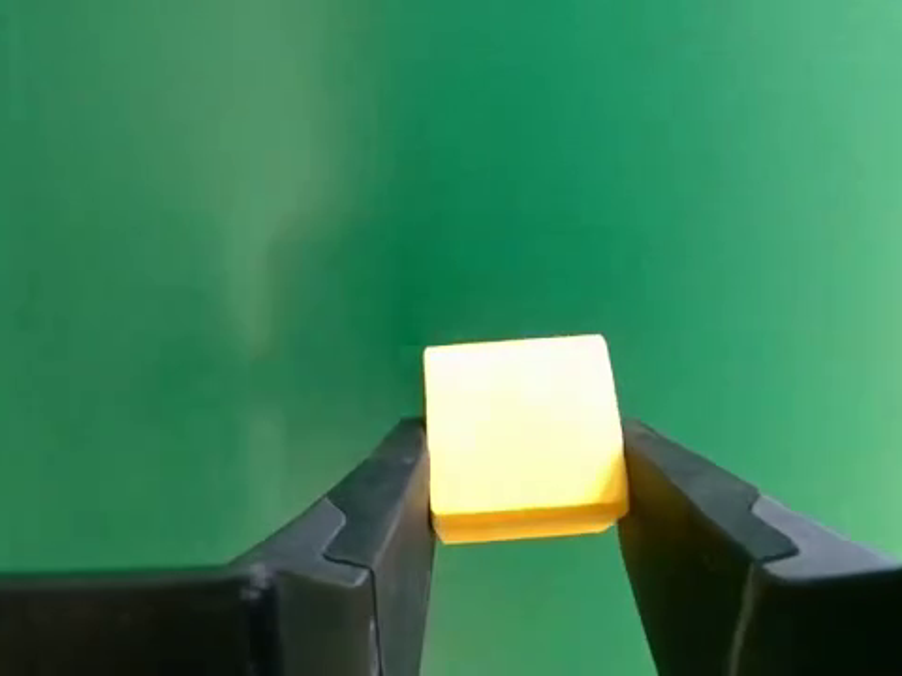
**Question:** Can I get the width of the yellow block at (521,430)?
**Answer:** 3.0 centimetres

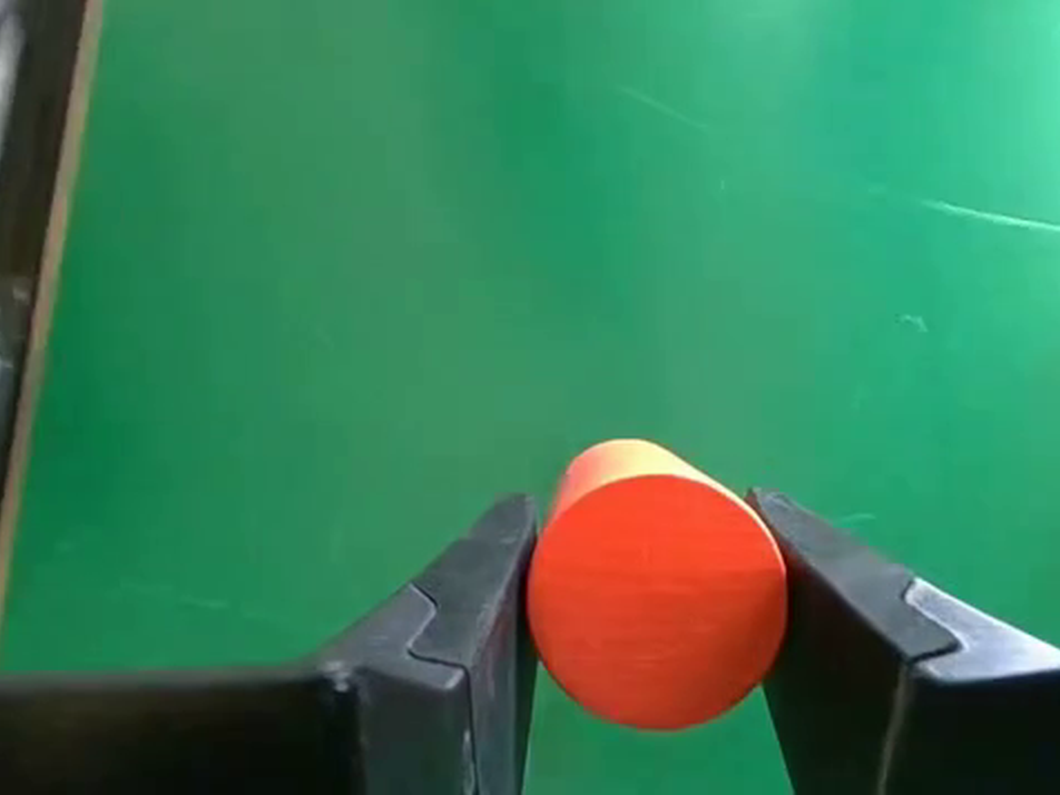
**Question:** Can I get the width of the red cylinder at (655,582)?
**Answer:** 3.1 centimetres

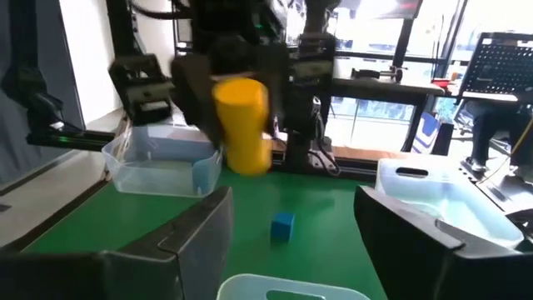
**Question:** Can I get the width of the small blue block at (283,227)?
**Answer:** 3.2 centimetres

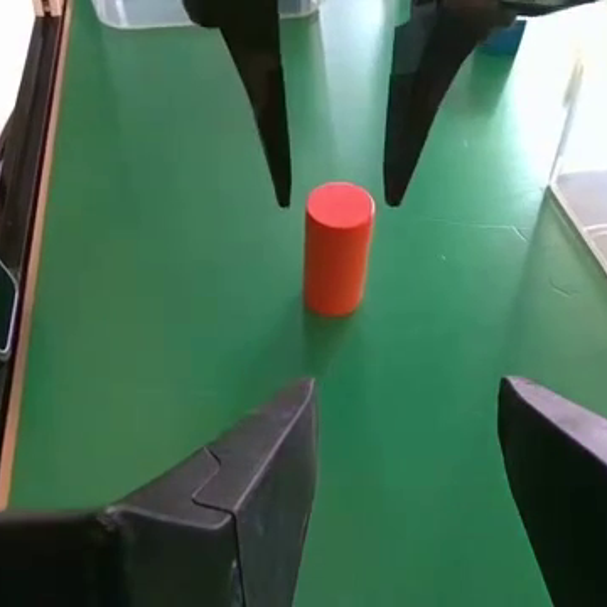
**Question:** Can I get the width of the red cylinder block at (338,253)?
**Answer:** 2.7 centimetres

